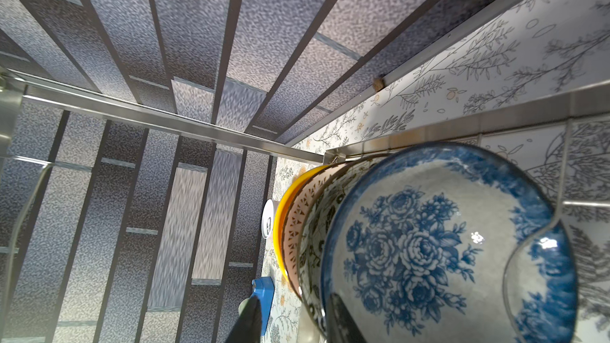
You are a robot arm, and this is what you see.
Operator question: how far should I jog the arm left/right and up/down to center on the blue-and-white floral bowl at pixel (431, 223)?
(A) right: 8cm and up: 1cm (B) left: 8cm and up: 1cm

A

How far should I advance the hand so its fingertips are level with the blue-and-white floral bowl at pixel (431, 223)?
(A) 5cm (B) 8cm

A

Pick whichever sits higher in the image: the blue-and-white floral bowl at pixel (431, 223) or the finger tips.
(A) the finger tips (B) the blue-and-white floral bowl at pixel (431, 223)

B

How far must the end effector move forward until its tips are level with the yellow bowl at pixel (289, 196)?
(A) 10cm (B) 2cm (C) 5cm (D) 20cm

A

